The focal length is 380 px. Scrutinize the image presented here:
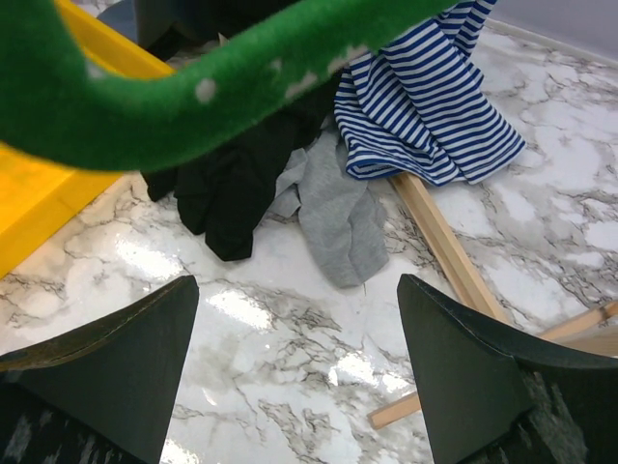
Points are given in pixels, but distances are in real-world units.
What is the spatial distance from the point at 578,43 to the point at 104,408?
69.9 cm

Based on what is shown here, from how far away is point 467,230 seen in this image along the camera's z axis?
1.364 ft

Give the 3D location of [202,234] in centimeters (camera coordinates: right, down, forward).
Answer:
(-11.9, 0.0, 41.2)

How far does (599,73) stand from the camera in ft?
1.696

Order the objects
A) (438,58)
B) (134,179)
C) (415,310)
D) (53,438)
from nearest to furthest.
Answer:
(53,438), (415,310), (438,58), (134,179)

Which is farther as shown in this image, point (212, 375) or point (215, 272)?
point (215, 272)

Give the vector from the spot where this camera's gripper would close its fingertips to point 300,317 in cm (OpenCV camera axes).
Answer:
(-0.5, 6.3, 22.7)

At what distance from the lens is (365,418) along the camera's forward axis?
33.8 cm

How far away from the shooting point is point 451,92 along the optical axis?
15.23 inches

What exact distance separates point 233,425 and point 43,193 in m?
0.282

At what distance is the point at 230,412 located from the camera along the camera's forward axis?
0.340 metres

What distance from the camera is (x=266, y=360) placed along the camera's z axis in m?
0.359

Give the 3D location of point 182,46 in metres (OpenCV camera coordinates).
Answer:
(-0.174, -0.251, 0.505)

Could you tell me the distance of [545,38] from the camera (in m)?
0.547

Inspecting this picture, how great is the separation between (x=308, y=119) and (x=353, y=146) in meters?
0.053

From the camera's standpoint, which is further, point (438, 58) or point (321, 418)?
point (438, 58)

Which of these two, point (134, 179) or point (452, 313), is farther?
point (134, 179)

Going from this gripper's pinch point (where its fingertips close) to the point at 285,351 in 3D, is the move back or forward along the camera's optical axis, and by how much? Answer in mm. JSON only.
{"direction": "forward", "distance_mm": 213}

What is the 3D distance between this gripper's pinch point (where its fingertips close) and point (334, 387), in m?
0.235

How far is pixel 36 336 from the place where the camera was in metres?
0.366

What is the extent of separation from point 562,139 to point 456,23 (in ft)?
0.700

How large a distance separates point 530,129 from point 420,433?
38.6cm

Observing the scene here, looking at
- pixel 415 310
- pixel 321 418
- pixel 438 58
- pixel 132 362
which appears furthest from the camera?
pixel 438 58

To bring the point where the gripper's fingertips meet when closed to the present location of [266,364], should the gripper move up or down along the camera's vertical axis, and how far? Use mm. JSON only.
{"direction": "down", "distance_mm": 104}

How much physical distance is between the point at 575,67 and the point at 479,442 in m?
0.619

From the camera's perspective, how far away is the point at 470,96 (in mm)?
391

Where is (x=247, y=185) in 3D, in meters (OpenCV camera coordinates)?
(-0.061, -0.047, 0.361)
